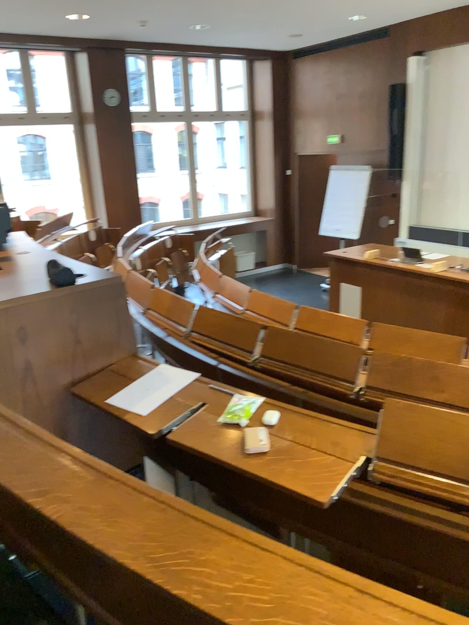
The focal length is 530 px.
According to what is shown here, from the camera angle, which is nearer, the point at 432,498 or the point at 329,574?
the point at 329,574

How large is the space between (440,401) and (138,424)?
43.4 inches

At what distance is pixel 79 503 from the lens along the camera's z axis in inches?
37.1

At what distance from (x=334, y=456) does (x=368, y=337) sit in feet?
5.31

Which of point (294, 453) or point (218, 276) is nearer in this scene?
point (294, 453)

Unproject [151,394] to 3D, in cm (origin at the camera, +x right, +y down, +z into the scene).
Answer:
(-31, 30, 193)

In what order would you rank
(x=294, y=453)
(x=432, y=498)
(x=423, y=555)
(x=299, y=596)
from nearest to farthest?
(x=299, y=596)
(x=432, y=498)
(x=294, y=453)
(x=423, y=555)

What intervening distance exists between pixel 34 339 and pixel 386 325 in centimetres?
206

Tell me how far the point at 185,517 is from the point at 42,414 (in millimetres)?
1332

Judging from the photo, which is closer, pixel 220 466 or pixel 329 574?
pixel 329 574

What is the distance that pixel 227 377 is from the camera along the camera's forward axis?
10.1ft

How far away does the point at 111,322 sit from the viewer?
7.12 ft

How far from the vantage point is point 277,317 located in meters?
3.61

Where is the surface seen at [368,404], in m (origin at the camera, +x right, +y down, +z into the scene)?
(0.59, 0.41, 2.33)

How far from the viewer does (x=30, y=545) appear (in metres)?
1.58

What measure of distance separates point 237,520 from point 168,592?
145cm

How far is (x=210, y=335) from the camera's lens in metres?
2.97

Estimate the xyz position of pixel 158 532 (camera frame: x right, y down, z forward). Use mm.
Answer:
(-123, 357, 856)

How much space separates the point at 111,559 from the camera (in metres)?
1.16

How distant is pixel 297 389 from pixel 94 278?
1.13 m

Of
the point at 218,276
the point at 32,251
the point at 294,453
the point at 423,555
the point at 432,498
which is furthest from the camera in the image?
the point at 218,276

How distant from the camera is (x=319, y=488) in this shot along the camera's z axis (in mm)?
1354

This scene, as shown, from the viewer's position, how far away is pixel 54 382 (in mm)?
2067
